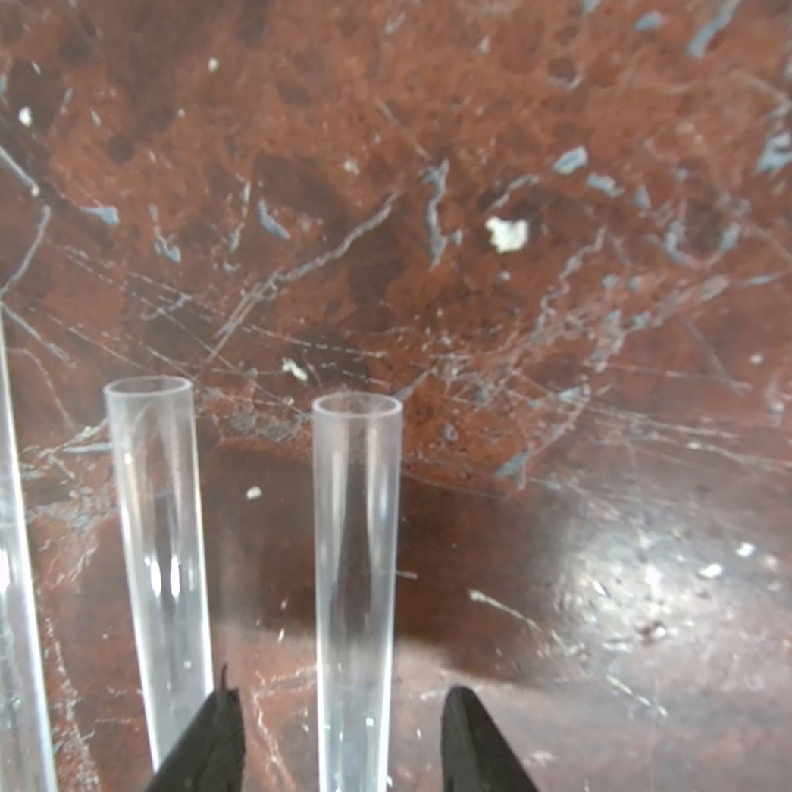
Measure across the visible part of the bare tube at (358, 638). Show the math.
Actual size ≈ 1.7 cm
Endpoints: (316, 638), (393, 638)
Size in pixels = 393 - 316 = 77 px
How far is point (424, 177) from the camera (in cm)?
8.2
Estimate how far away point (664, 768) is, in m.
0.102
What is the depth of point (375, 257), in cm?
8.7
